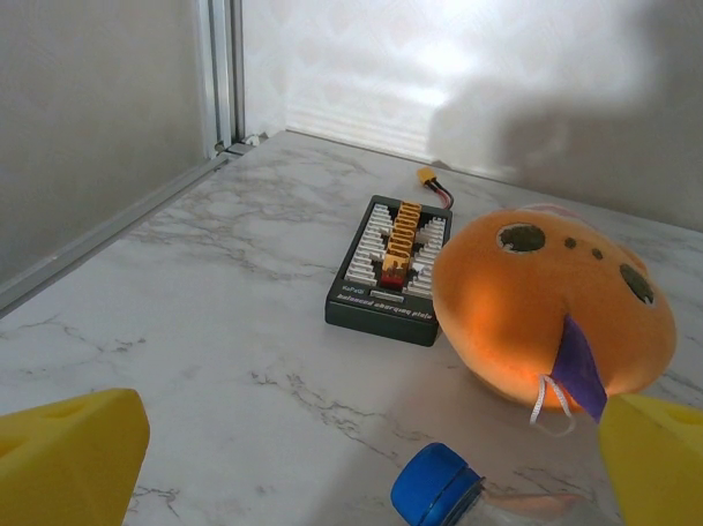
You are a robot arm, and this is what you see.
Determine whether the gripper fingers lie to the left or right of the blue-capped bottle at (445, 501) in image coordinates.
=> Left.
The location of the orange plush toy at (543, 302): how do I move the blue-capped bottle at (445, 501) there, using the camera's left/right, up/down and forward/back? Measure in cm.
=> Right: 4.7 cm; up: 6.6 cm; forward: 3.4 cm.
